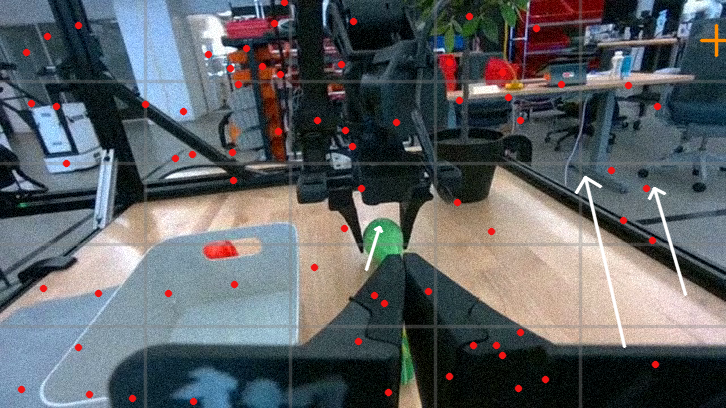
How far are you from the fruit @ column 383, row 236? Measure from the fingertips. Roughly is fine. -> 12 inches in a straight line.
